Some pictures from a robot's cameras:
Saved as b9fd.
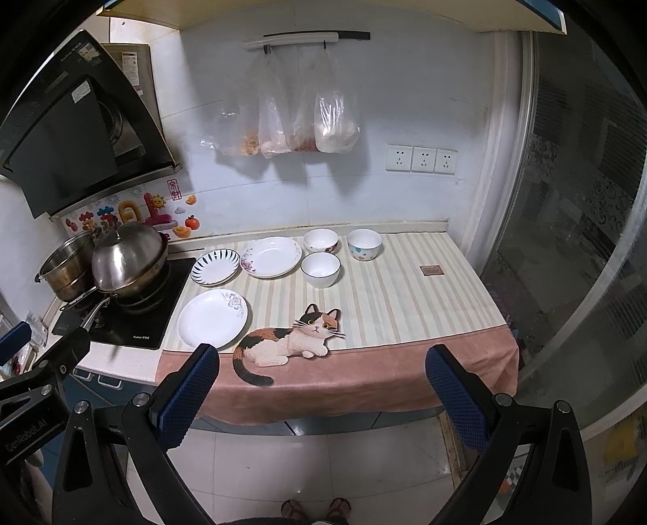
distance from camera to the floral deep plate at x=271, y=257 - 0.88 m.
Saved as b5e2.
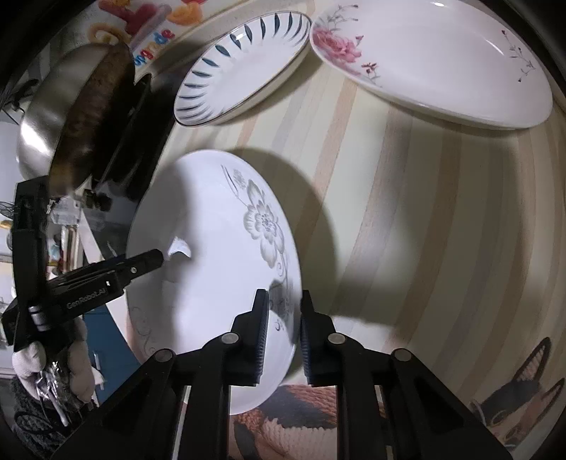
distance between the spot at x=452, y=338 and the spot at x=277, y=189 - 0.16 m.
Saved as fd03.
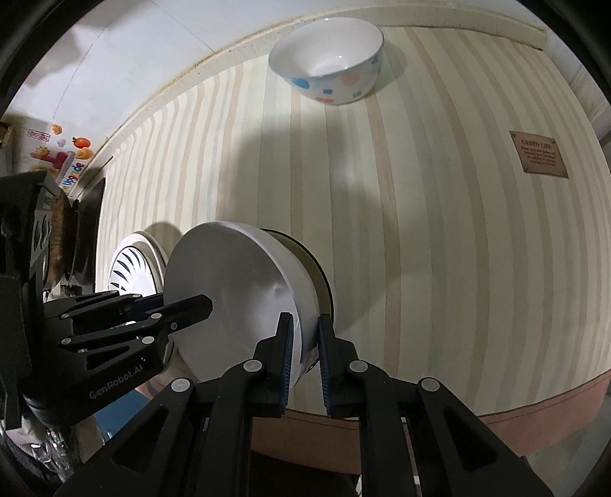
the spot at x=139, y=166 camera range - 0.36 m.
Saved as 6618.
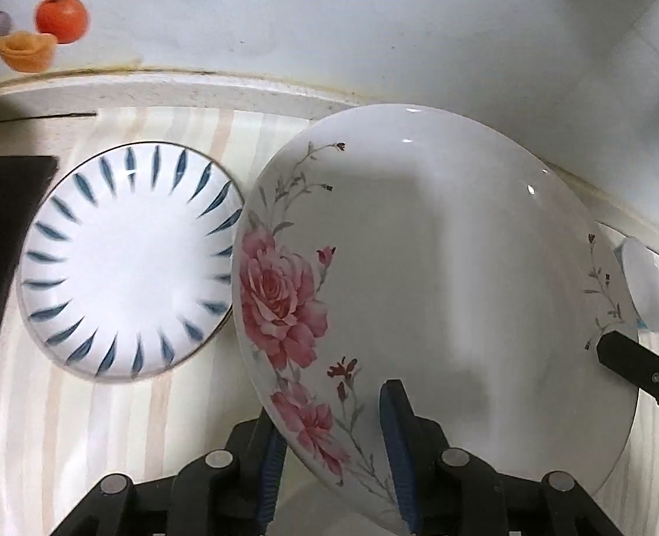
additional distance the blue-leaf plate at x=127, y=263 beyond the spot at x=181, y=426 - 0.03 m.
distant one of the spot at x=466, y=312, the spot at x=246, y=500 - The spot at x=466, y=312.
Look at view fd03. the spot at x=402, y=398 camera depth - 0.07 m.
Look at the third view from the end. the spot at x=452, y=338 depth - 0.10 m.
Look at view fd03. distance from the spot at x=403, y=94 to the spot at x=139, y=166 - 0.46 m.
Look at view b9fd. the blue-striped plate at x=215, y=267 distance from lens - 0.85 m.
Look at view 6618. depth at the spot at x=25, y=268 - 0.21 m.
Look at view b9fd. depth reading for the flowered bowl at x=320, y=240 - 0.89 m.
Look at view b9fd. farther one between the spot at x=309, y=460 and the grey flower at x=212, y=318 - The spot at x=309, y=460.
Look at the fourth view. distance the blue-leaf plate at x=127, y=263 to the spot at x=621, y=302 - 0.33 m.
